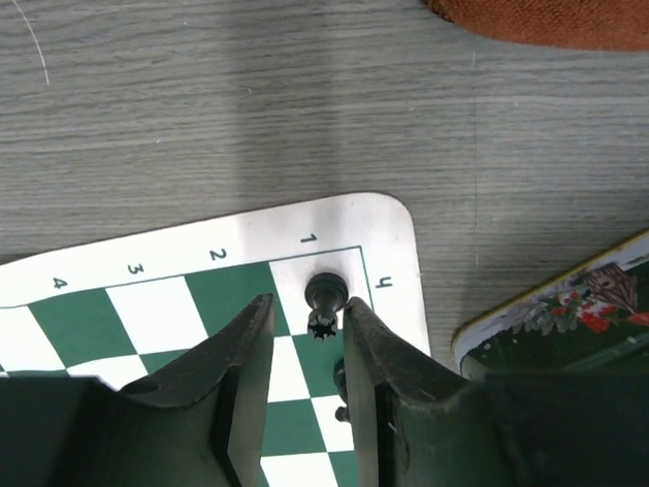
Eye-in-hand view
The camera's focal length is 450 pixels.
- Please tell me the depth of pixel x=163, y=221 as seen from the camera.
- 175 mm
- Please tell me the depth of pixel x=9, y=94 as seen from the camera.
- 157 mm
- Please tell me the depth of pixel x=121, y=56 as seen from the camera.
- 149 mm
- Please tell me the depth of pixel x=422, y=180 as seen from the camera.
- 161 mm
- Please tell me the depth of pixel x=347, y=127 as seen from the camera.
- 155 mm
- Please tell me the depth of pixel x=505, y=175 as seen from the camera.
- 159 mm
